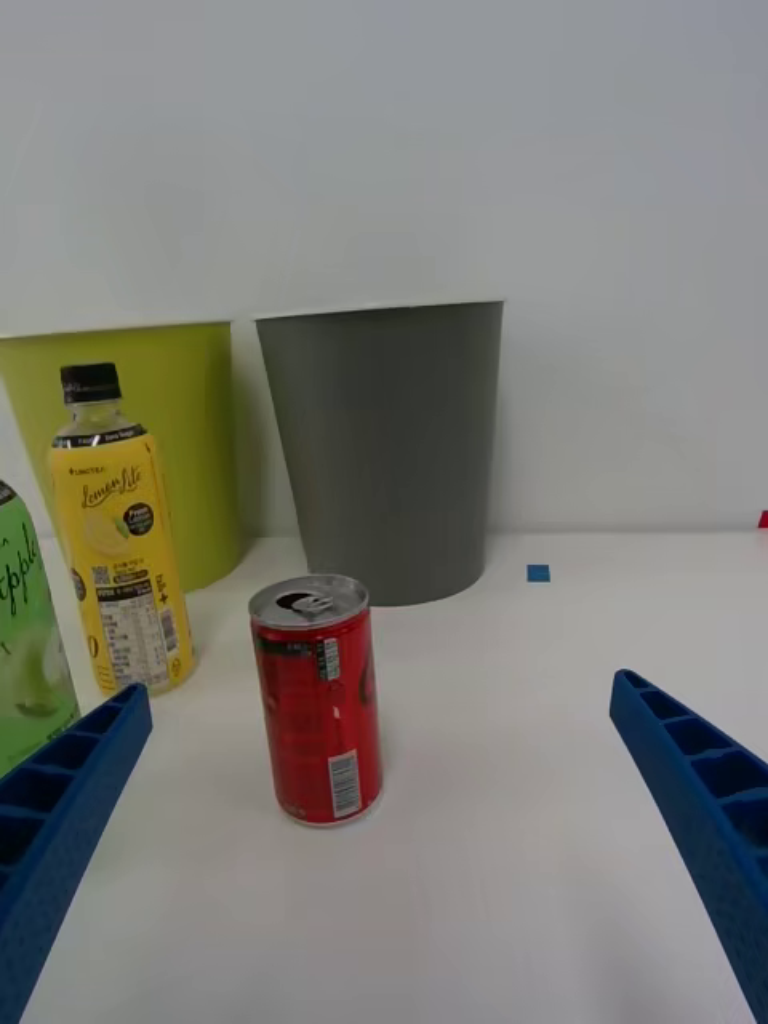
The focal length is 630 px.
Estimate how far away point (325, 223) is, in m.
0.583
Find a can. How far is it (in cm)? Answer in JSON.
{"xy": [312, 652], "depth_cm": 25.5}
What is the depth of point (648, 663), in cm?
40.0
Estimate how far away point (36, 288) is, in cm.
64.1
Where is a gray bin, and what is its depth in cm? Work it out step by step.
Position in the image: (388, 445)
Edge pixels: (380, 310), (398, 604)
Apparent size = √((398 − 380)² + (604 − 310)²) = 295 px
Real size ≈ 22.5 cm
Depth = focal length × real size / apparent size = 630 × 22.5 / 295 = 48.1 cm
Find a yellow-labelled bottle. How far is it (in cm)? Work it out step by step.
Position in the image: (108, 485)
Edge pixels: (63, 539), (168, 520)
Apparent size = √((168 − 63)² + (539 − 520)²) = 107 px
Real size ≈ 6.1 cm
Depth = focal length × real size / apparent size = 630 × 6.1 / 107 = 35.9 cm
